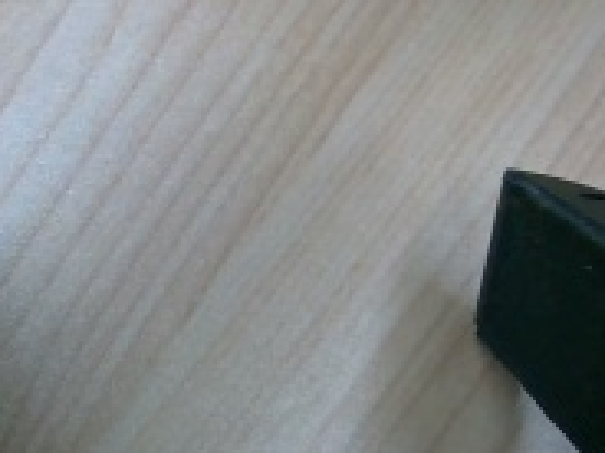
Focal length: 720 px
How far is pixel x=573, y=280 from me, looking through this camera?
a) 12.3 cm b) 8.3 cm c) 18.1 cm d) 26.8 cm
b
Estimate the real-world distance between pixel x=540, y=267 and pixel x=600, y=366.
1.3 cm
How far is pixel x=600, y=366 from me, looking through this camera?
a) 3.2 cm b) 5.1 cm c) 8.0 cm
c
Which object has the greater depth, pixel x=540, y=267 or pixel x=103, y=126?
a) pixel x=103, y=126 b) pixel x=540, y=267
a
How far back from the lens is pixel x=64, y=8?
a) 36.7 cm b) 64.6 cm c) 11.9 cm d) 20.9 cm
c
How far back from the lens is pixel x=189, y=326?
a) 6.0 cm b) 9.9 cm
b
how far between pixel x=103, y=126 and pixel x=189, y=326
a) 3.6 cm b) 7.3 cm
a
